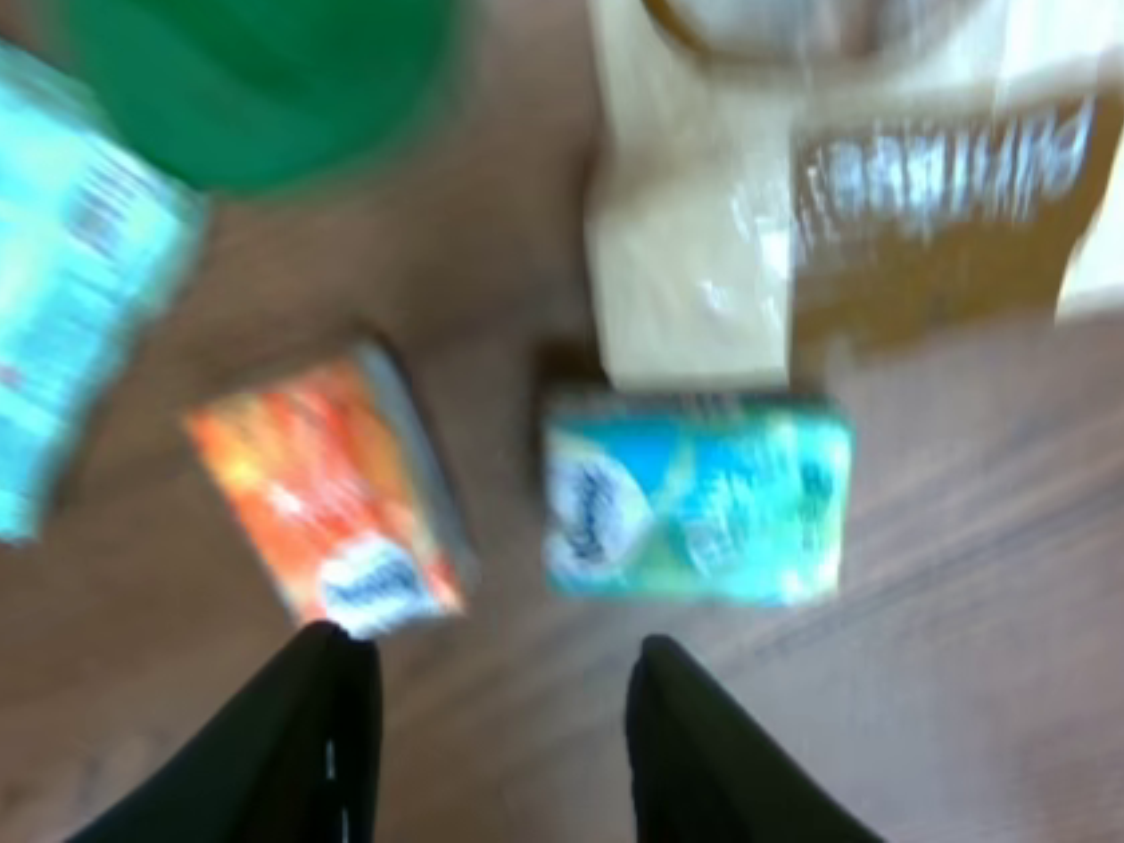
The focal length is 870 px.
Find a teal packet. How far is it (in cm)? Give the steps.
Pixel: (697, 480)
Opposite edges: (546, 487), (843, 505)
Span in the image = sqrt((843 - 546)^2 + (505 - 487)^2) = 298 px
Physical span: about 7.3 cm
Depth = focal length * physical span / span in the image = 870 * 7.3 / 298 = 21.3 cm
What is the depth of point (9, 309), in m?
0.22
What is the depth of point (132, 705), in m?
0.29
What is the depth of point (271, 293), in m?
0.24
